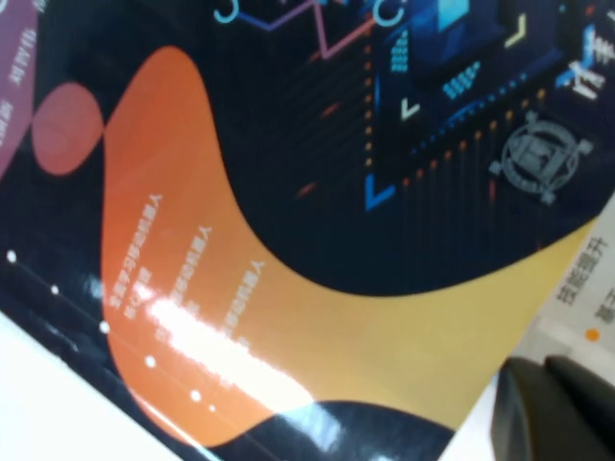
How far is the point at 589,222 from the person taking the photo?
0.135 metres

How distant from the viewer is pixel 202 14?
0.170 metres

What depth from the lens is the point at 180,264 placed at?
0.180 meters

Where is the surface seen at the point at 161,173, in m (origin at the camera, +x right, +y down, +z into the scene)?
(-0.044, -0.022, 0.179)

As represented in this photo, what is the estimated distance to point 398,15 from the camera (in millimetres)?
147

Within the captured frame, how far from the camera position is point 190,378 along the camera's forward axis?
0.597 ft

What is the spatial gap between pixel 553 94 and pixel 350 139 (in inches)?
1.95

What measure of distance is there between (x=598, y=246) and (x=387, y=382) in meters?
0.062

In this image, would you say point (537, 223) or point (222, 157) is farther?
point (222, 157)

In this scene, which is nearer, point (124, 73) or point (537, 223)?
point (537, 223)

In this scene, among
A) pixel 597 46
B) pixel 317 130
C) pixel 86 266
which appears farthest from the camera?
pixel 86 266

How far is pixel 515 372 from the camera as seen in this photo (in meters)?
0.107

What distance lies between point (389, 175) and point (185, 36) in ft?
0.244

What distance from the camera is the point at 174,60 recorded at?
0.572ft

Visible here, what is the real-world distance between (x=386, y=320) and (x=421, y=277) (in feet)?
0.050

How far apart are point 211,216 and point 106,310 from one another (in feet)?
0.169

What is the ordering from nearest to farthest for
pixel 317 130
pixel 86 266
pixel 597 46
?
pixel 597 46 → pixel 317 130 → pixel 86 266

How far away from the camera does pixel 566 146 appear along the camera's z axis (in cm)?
13.5

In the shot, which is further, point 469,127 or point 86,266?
point 86,266

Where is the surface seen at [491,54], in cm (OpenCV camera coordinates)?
(4.4, -4.5, 14.0)

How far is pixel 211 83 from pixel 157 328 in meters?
0.078

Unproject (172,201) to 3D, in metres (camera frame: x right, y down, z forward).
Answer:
(-0.041, -0.013, 0.179)

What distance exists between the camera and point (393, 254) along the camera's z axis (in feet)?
0.502
